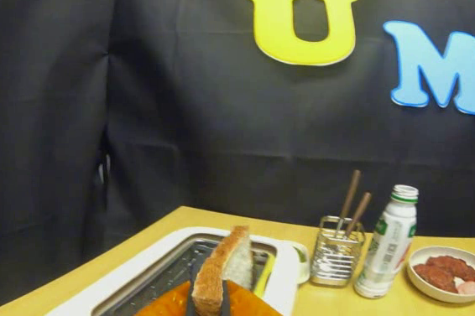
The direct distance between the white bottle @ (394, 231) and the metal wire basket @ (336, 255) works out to 11cm.
